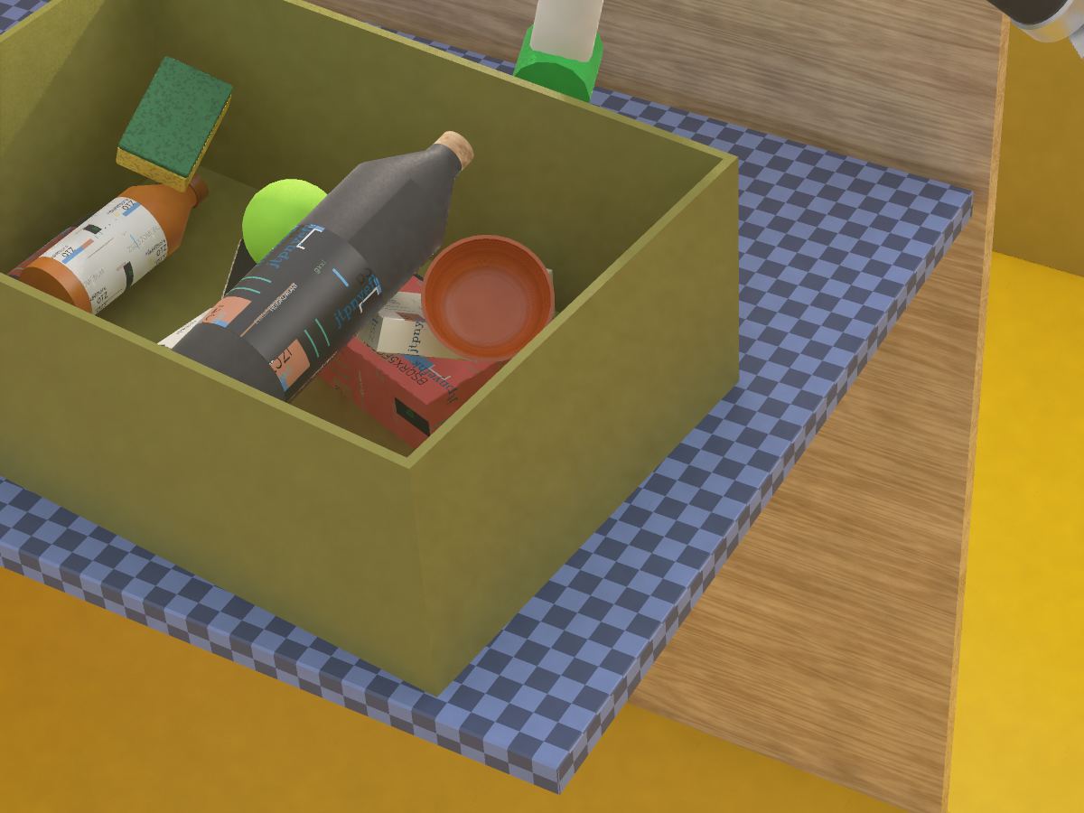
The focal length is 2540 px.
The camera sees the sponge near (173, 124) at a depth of seven feet.
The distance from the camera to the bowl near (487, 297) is six feet.
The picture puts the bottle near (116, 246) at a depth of seven feet.
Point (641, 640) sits six feet from the camera.
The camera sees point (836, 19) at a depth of seven feet.
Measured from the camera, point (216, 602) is six feet away.
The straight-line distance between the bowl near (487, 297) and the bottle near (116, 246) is one foot.
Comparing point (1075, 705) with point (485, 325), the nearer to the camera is point (485, 325).
